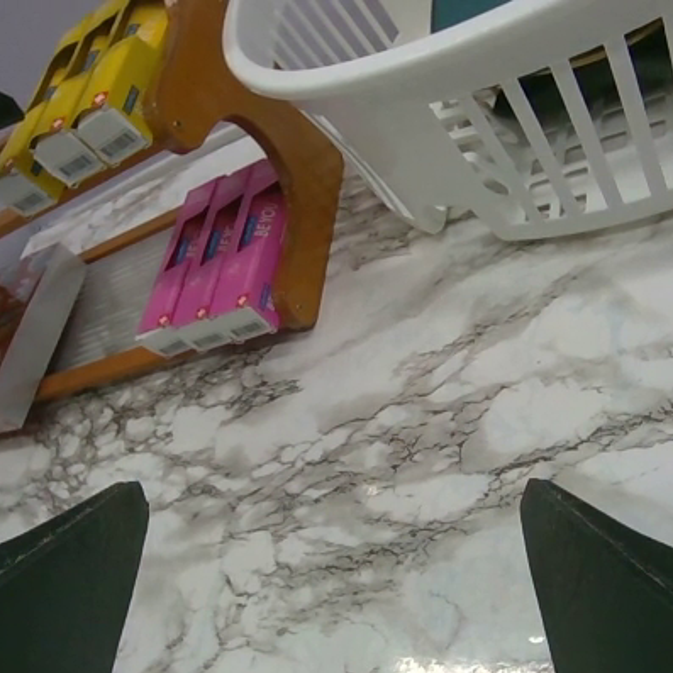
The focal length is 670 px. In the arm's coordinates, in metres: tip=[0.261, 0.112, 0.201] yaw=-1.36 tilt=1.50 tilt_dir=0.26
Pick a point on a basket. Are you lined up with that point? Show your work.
Basket: pixel (482, 117)
Where the gripper would land if it went straight down: (582, 672)
Gap right in the image: about 0.034 m (measured parallel to the ground, though from here the point appears left of the landing spot)
Gap up in the image: about 0.219 m
Image right, in the arm's axes = (cos(yaw), sin(yaw)) = (cos(-1.36), sin(-1.36)) = (0.209, -0.978)
Image up, in the arm's axes = (-sin(yaw), cos(yaw)) = (0.978, 0.209)
Move = gap right * image right + gap up * image up = 0.034 * (0.209, -0.978) + 0.219 * (0.978, 0.209) = (0.221, 0.013) m
Target = tip + move = (0.261, 0.112) + (0.221, 0.013) = (0.482, 0.125) m
Distance to move = sqrt(0.221^2 + 0.013^2) = 0.221 m
Lined up (within 0.02 m)? 0.221 >= 0.02, so no
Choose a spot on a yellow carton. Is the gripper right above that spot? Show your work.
Yellow carton: pixel (109, 122)
Where the gripper would land if it went straight down: (582, 672)
Gap right in the image: about -0.153 m
Gap up in the image: about 0.278 m
Image right, in the arm's axes = (cos(yaw), sin(yaw)) = (cos(-1.36), sin(-1.36)) = (0.209, -0.978)
Image up, in the arm's axes = (-sin(yaw), cos(yaw)) = (0.978, 0.209)
Move = gap right * image right + gap up * image up = -0.153 * (0.209, -0.978) + 0.278 * (0.978, 0.209) = (0.240, 0.208) m
Target = tip + move = (0.261, 0.112) + (0.240, 0.208) = (0.501, 0.320) m
Distance to move = sqrt(0.240^2 + 0.208^2) = 0.318 m
Lined up (within 0.02 m)? 0.318 >= 0.02, so no
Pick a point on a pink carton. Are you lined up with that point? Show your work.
Pink carton: pixel (244, 314)
Where the gripper would land if it went straight down: (582, 672)
Gap right in the image: about -0.162 m
Gap up in the image: about 0.240 m
Image right, in the arm's axes = (cos(yaw), sin(yaw)) = (cos(-1.36), sin(-1.36)) = (0.209, -0.978)
Image up, in the arm's axes = (-sin(yaw), cos(yaw)) = (0.978, 0.209)
Move = gap right * image right + gap up * image up = -0.162 * (0.209, -0.978) + 0.240 * (0.978, 0.209) = (0.201, 0.209) m
Target = tip + move = (0.261, 0.112) + (0.201, 0.209) = (0.462, 0.321) m
Distance to move = sqrt(0.201^2 + 0.209^2) = 0.290 m
Lined up (within 0.02 m)? 0.290 >= 0.02, so no
